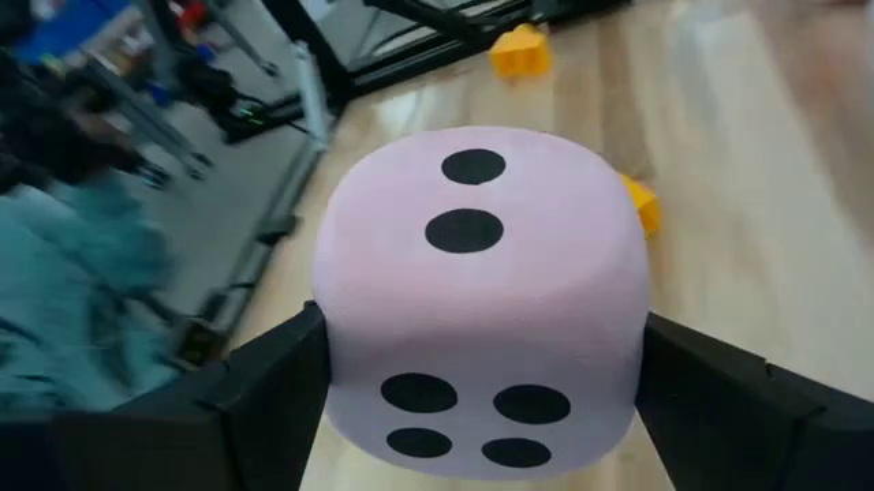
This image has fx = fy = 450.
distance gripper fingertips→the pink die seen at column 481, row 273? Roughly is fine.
3 cm.
